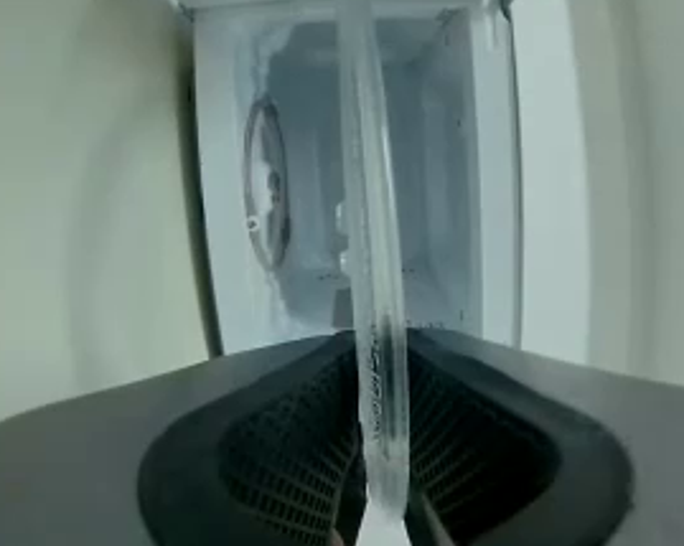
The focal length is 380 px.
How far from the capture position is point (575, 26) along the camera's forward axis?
20.84 inches

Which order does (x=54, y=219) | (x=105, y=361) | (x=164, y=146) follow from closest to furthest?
(x=54, y=219), (x=105, y=361), (x=164, y=146)

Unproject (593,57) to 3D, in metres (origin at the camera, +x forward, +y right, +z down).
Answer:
(0.545, 0.475, -0.375)

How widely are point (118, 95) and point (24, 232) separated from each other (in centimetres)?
10.0

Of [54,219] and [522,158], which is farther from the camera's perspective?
[522,158]

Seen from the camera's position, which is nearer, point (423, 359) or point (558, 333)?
point (423, 359)

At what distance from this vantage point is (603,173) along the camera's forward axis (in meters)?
0.604

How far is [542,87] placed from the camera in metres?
0.562

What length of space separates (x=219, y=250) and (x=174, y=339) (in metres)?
0.075

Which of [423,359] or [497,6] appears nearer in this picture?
[423,359]

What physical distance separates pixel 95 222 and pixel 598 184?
2.446ft

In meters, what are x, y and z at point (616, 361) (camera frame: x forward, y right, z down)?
(0.702, 0.544, 0.214)

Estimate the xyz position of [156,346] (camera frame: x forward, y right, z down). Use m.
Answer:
(0.261, -0.125, 0.055)

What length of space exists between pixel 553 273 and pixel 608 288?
13.6 cm

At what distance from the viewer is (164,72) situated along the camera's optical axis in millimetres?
236

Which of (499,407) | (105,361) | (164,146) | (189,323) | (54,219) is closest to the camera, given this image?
(499,407)

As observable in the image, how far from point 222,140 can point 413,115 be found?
11.94 inches

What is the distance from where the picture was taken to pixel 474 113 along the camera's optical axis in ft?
0.823

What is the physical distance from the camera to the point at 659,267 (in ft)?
2.069

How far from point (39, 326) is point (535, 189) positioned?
67.4 cm

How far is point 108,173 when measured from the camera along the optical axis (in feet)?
0.638

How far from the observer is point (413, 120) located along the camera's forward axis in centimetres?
47.9

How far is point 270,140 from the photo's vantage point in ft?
1.287
